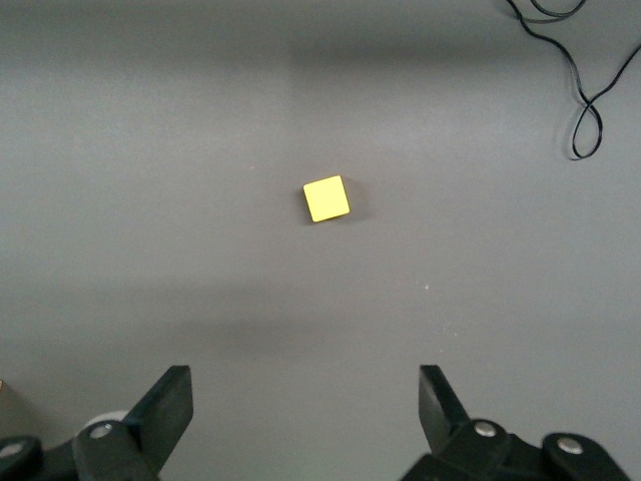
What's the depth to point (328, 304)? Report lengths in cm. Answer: ~58.7cm
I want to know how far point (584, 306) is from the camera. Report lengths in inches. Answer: ~22.4in
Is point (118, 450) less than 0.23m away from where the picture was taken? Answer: Yep
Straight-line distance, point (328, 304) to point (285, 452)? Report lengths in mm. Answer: ~267mm
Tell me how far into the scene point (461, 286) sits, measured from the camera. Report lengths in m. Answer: ~0.572m
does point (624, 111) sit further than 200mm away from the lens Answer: Yep
